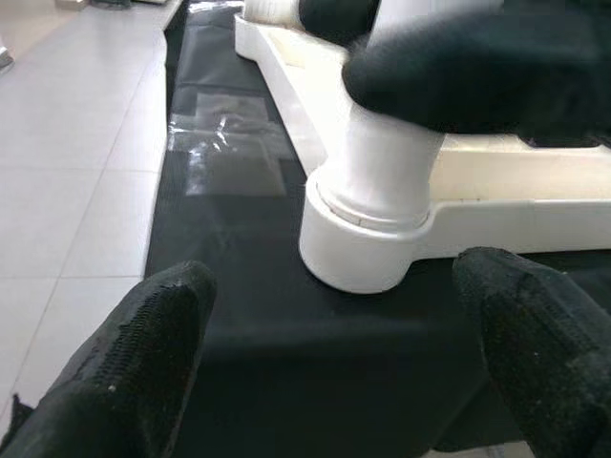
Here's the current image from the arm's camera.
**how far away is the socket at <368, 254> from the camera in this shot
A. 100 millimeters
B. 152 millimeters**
B

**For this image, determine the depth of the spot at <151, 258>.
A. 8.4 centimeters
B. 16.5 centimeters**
B

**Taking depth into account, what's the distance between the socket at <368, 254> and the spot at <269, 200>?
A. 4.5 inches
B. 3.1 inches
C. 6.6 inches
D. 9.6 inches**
B

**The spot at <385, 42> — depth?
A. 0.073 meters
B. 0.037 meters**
A

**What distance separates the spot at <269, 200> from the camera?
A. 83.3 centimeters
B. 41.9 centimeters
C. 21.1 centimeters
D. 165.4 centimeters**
C

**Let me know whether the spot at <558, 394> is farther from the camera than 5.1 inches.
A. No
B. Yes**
A

